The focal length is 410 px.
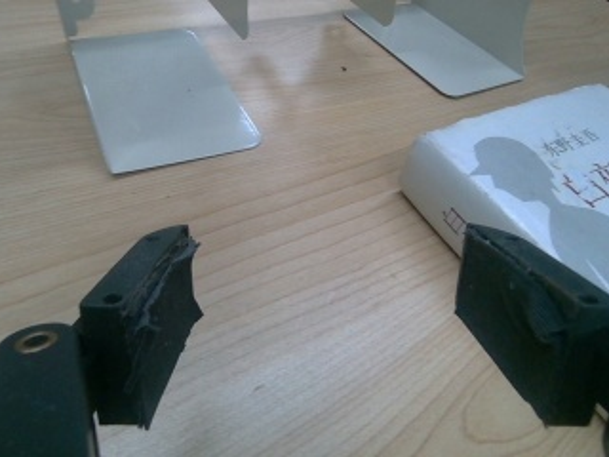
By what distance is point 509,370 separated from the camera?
84 mm

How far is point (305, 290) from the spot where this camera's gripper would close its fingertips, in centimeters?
6.9

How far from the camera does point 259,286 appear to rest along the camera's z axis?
17.7 cm

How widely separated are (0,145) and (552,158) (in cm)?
27.0

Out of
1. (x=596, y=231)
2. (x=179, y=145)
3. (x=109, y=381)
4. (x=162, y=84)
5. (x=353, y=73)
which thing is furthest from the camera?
(x=353, y=73)

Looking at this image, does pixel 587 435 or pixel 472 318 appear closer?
pixel 472 318

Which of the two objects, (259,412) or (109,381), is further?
(259,412)

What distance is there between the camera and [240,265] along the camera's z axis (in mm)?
182

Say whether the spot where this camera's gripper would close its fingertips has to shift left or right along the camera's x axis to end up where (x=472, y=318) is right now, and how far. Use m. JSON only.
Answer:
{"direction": "right", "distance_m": 0.035}

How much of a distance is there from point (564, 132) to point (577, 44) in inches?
9.78

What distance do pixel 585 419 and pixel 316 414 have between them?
0.095 m

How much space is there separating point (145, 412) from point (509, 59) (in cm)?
36.6

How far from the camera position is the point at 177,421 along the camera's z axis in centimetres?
13.9

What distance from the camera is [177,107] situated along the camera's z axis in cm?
23.8

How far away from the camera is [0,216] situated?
0.173 meters

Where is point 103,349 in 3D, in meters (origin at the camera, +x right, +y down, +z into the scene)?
(-0.033, 0.020, 0.066)

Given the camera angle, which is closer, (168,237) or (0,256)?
(168,237)

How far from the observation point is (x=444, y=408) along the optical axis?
0.525 ft

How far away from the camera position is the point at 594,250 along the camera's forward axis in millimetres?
169

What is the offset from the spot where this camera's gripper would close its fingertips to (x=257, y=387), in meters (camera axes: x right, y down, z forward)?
(-0.021, 0.051, 0.037)

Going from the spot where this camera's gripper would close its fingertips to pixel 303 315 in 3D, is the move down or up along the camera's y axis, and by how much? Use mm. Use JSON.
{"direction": "down", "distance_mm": 29}

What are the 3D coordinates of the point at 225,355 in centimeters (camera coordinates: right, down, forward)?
(-3.0, 4.8, 15.6)

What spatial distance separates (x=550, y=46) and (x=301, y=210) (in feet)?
1.062

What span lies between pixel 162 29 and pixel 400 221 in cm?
21.9

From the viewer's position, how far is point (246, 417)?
14.4cm

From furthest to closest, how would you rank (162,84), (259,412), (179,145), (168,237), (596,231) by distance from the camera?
(162,84) > (179,145) > (596,231) > (259,412) > (168,237)

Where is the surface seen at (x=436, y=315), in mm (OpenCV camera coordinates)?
(58, 38, 185)
